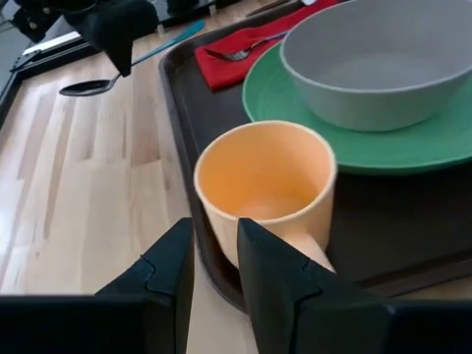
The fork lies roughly 0.41m from the fingertips.
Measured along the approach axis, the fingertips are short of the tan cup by 0.14m.
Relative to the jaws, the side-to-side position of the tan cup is 0.05m to the right.
